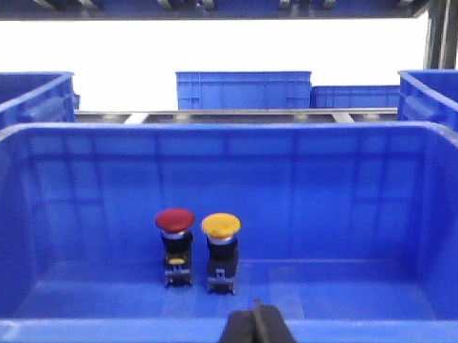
Input: How wide is the dark red domed push button, for grasping purposes?
Output: 4 centimetres.
Input: Let me know the depth of the big blue plastic crate.
Output: 18 centimetres.
Input: Compute the depth of the dark red domed push button in camera coordinates.
Output: 44 centimetres.
